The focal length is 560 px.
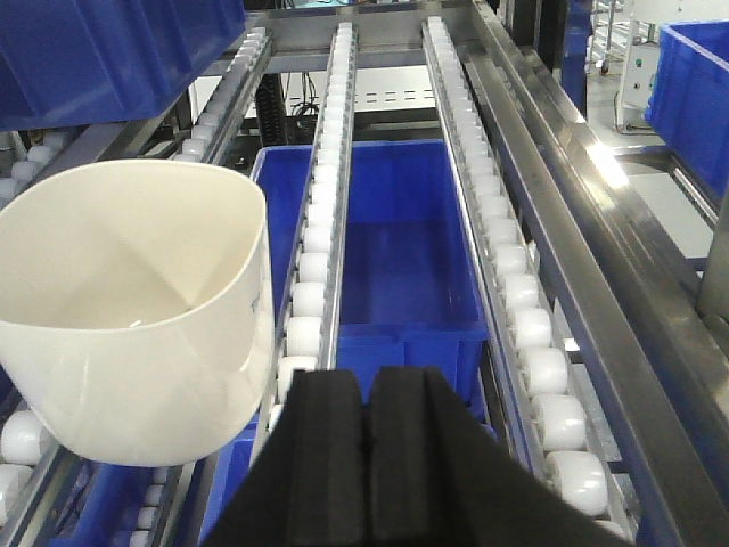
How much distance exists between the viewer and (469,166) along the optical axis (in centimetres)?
54.7

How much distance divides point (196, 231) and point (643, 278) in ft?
0.918

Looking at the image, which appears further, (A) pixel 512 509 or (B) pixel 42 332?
(B) pixel 42 332

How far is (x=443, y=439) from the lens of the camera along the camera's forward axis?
0.089 metres

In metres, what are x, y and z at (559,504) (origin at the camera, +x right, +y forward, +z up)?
(0.025, 0.073, -0.032)

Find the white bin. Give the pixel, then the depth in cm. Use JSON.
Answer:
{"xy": [125, 318], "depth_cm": 37.3}

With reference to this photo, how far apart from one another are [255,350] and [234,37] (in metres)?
0.618

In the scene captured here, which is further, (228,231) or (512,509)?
(228,231)

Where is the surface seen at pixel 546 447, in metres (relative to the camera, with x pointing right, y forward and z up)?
(0.096, 0.303, -0.102)

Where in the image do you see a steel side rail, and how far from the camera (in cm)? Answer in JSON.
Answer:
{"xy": [594, 228], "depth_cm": 41.9}

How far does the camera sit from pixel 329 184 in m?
0.532

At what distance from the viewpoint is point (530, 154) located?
1.860ft

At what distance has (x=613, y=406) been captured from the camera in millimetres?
320

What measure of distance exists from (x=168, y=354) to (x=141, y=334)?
1.9 cm

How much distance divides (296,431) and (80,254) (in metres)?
0.293

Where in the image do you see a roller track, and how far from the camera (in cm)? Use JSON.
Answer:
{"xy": [306, 285], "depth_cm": 41.4}

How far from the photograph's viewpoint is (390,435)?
0.306 feet

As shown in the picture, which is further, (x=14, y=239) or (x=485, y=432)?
(x=14, y=239)

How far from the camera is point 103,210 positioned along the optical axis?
13.23 inches

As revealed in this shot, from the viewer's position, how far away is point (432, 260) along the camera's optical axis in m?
1.006
